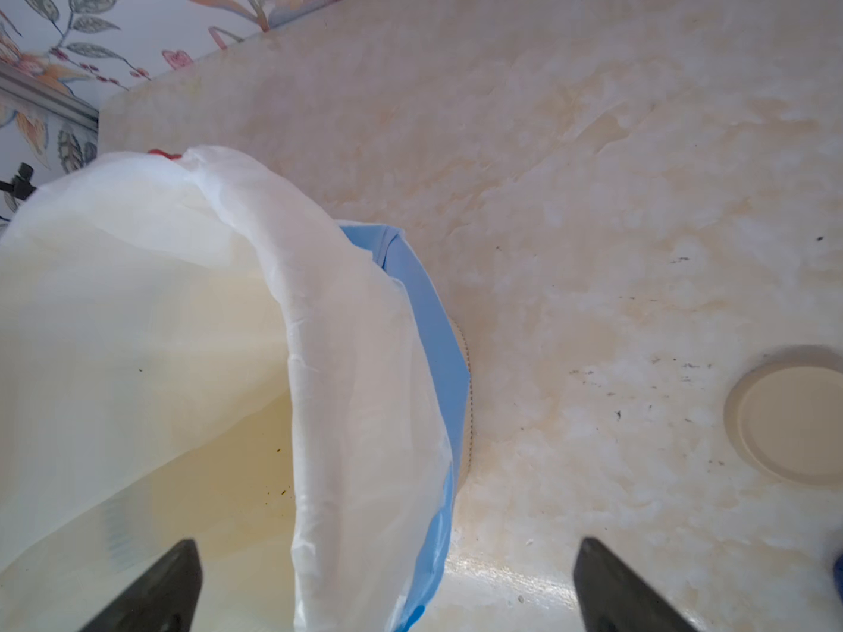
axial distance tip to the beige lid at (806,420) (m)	0.17
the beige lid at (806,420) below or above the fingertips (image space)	above
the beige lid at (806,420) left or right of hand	right
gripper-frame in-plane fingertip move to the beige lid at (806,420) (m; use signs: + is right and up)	0.29, -0.08
